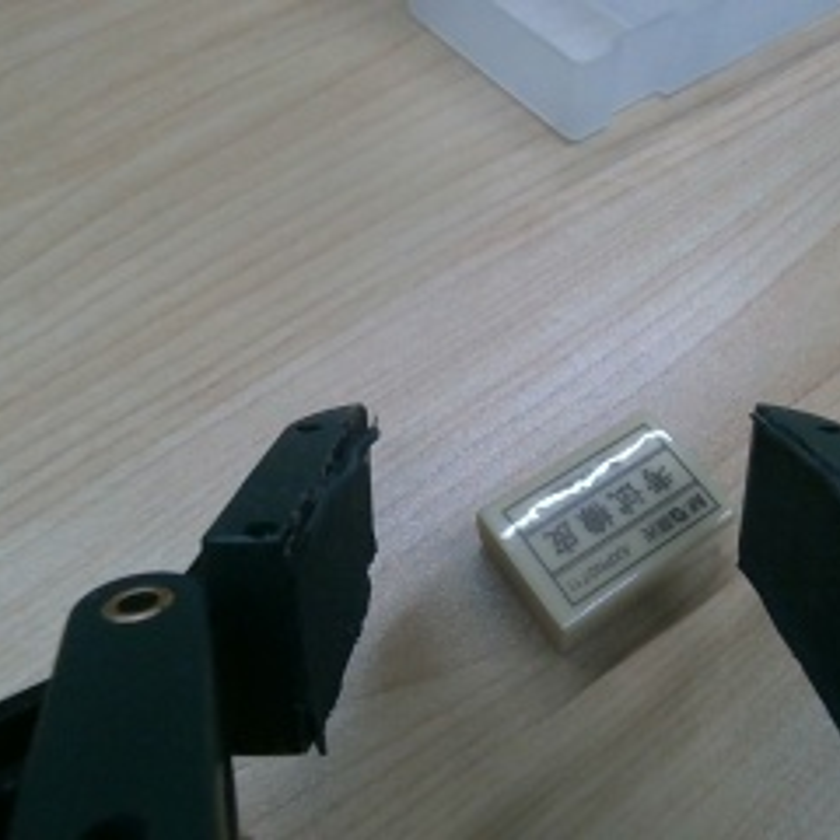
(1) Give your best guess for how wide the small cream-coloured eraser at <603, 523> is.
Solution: 0.022 metres.
